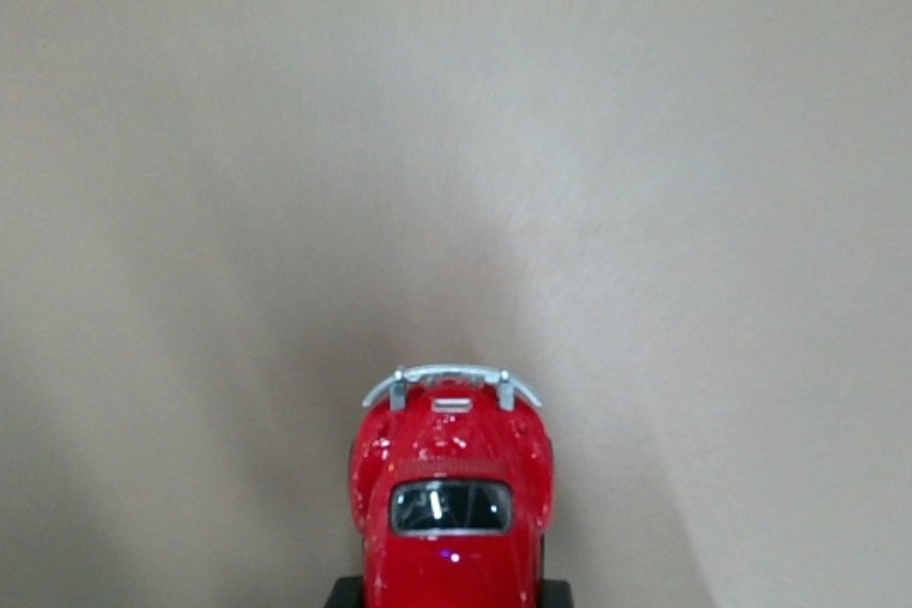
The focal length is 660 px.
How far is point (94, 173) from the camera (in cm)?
21.9
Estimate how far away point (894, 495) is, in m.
0.25
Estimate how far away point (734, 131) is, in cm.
22.4
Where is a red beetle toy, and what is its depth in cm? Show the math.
Pixel: (452, 454)
Endpoints: (365, 576), (541, 576)
Span in the image = 541 - 365 = 176 px
Actual span: about 3.7 cm
Distance = focal length * actual span / span in the image = 660 * 3.7 / 176 = 13.9 cm
